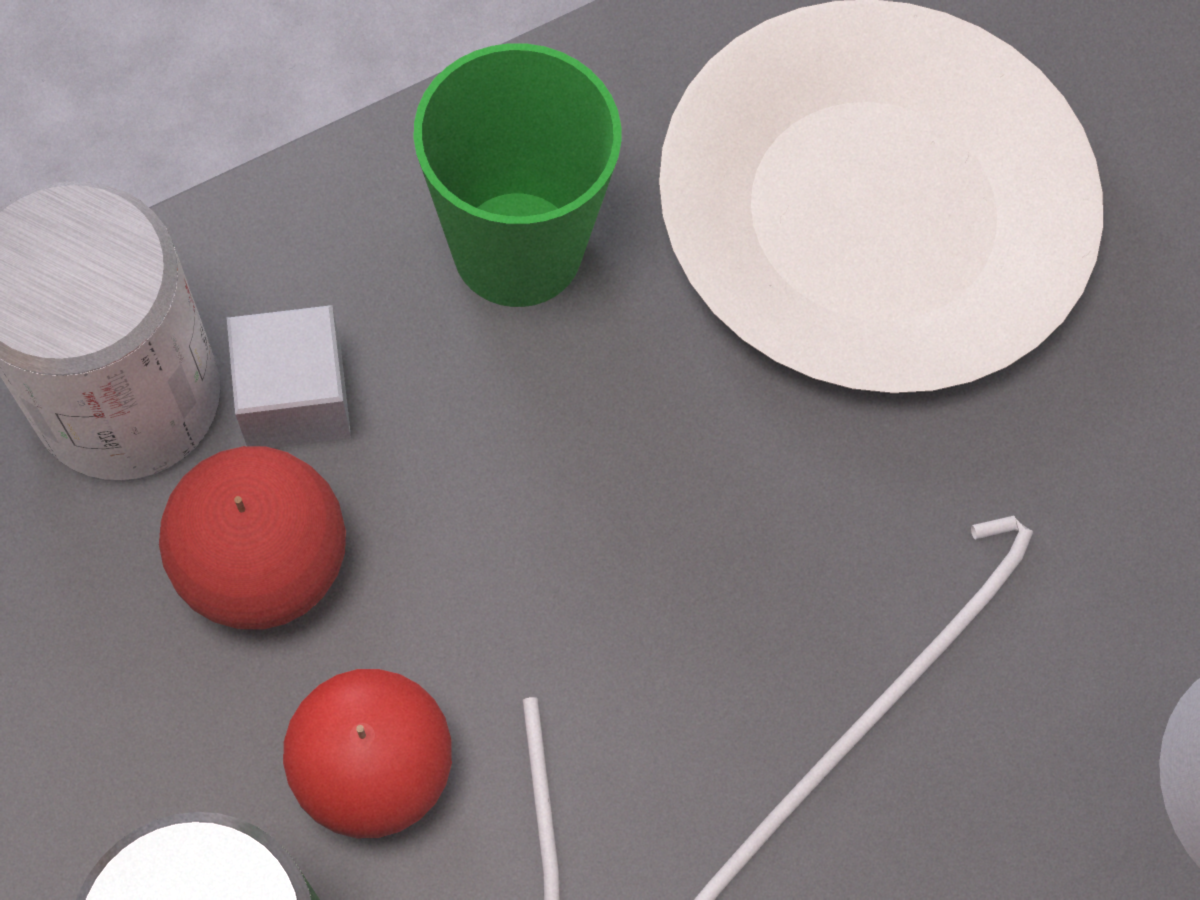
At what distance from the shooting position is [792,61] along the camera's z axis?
800 millimetres

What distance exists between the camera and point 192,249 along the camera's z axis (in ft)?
2.529

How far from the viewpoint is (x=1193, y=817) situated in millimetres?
680

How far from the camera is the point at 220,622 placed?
68.3 centimetres

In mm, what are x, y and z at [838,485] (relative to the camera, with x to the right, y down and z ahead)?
(94, 14, 745)

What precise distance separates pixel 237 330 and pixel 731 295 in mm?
195

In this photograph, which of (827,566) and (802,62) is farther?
(802,62)

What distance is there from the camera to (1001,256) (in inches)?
30.65

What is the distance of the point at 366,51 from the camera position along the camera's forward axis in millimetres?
1657

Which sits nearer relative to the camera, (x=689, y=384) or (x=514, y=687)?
(x=514, y=687)

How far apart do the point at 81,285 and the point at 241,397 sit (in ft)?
0.276

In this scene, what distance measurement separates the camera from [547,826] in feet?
2.248

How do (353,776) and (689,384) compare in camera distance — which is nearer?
(353,776)

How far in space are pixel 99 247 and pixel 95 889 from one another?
218 millimetres

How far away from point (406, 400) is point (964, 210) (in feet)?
0.806

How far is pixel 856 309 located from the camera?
0.769 m

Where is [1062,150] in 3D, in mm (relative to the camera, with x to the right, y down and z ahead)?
(192, -125, 784)
